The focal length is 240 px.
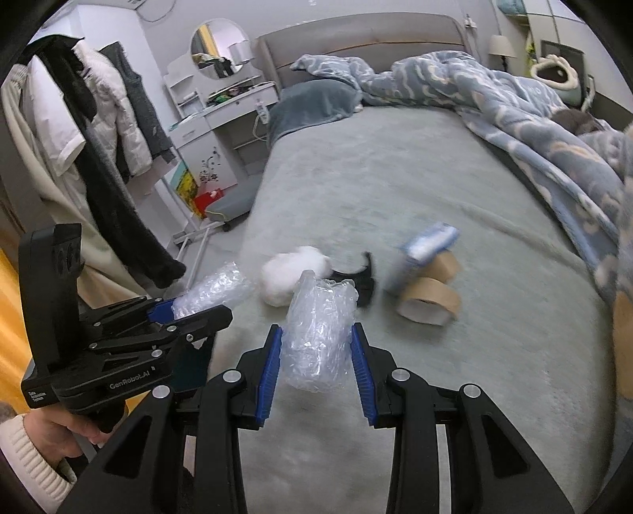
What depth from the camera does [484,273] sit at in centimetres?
19.6

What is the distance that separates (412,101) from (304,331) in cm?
95.4

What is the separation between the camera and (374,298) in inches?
8.63

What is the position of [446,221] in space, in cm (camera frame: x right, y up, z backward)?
(15.7, 5.4, -25.9)

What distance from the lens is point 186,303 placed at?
166mm

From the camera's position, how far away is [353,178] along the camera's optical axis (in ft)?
1.294

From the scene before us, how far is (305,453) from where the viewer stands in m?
0.138

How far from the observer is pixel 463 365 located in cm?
14.9

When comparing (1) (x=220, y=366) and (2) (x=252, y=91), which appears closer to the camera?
(1) (x=220, y=366)

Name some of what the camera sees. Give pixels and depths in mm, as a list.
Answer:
- rack (199, 251): 1163 mm

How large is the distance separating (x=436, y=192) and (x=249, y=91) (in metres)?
1.405

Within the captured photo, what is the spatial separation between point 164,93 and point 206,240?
1.202 metres

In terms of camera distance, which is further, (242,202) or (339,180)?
(242,202)

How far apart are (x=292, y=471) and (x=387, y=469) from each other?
67mm

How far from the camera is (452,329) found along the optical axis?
172 millimetres

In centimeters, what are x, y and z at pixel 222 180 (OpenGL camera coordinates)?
(-66.1, 60.8, -154.5)

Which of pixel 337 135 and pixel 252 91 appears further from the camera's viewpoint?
pixel 252 91

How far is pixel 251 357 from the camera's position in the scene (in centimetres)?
8.9
